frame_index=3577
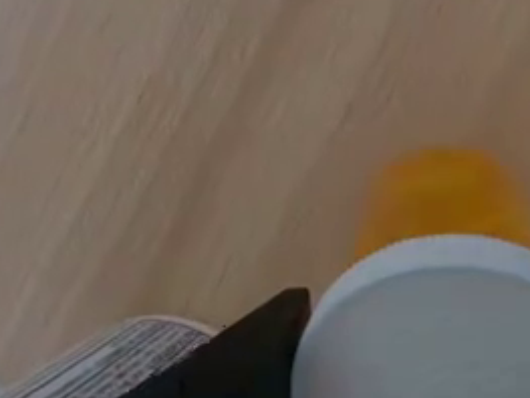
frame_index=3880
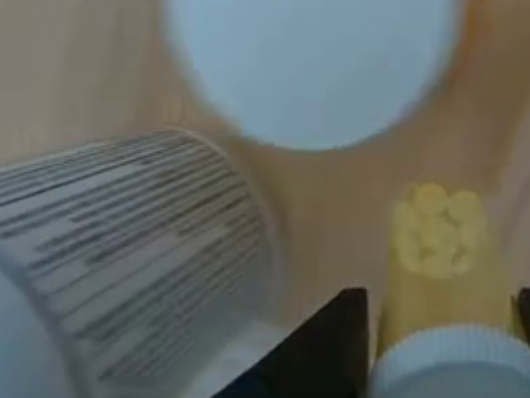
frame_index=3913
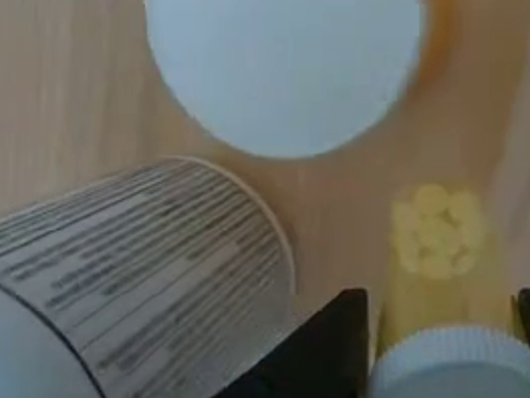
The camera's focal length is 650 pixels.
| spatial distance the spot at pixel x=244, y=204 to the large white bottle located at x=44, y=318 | 72 millimetres. |
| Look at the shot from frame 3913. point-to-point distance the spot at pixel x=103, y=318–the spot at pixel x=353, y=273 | 78 millimetres. |
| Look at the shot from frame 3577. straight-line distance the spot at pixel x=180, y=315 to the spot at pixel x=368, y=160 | 62 millimetres. |
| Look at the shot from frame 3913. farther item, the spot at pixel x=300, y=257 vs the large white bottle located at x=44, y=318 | The spot at pixel x=300, y=257. |
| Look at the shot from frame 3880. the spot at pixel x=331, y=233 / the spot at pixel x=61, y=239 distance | 76 millimetres. |
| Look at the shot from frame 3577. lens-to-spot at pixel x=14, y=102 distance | 174 millimetres. |
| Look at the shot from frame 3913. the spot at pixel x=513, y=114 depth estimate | 284 millimetres. |
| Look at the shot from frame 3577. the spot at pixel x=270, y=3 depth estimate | 152 millimetres. |
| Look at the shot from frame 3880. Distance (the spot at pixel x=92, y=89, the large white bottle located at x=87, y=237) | 75 millimetres. |
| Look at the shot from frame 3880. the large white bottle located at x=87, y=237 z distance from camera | 122 millimetres. |
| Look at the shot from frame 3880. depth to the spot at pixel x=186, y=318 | 139 millimetres. |
